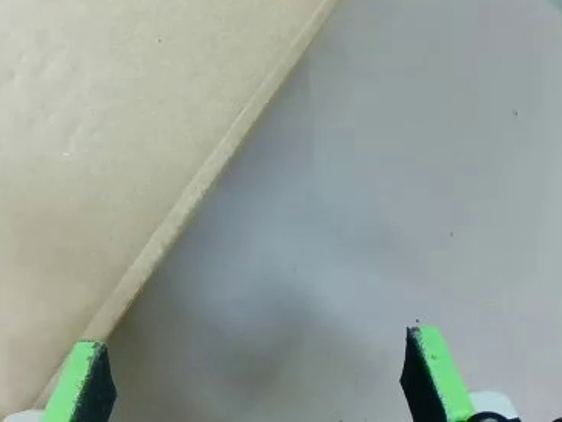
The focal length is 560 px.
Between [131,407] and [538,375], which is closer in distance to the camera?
[131,407]

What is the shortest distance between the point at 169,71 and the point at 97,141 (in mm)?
28

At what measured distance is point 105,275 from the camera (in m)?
0.145

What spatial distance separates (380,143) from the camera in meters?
0.285

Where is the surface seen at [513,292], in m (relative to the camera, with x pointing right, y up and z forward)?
(0.131, -0.046, 0.293)

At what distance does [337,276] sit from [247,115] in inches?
5.18

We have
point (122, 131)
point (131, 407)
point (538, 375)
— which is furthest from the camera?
point (538, 375)

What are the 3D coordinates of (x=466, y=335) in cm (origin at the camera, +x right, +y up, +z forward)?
(10.0, -6.7, 28.4)

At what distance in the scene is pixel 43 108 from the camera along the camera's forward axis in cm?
13.4

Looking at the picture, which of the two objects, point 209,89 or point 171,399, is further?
point 171,399

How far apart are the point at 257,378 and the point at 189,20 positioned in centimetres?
17.3

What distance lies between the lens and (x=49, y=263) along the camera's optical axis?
0.138 meters

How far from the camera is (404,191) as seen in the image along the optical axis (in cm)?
28.5

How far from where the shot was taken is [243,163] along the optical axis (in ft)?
0.882

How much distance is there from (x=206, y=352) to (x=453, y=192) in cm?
15.3

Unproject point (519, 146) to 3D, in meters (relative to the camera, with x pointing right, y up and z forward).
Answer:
(0.140, 0.036, 0.304)

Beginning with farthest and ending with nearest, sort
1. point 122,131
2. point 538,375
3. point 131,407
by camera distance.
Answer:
point 538,375
point 131,407
point 122,131

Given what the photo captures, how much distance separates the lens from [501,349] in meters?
0.288

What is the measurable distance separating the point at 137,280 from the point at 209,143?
0.044 metres

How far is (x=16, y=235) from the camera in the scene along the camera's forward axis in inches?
5.24

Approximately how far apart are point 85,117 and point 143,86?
0.059 feet

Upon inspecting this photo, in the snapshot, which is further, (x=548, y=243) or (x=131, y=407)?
(x=548, y=243)

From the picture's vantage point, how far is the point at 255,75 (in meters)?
0.161
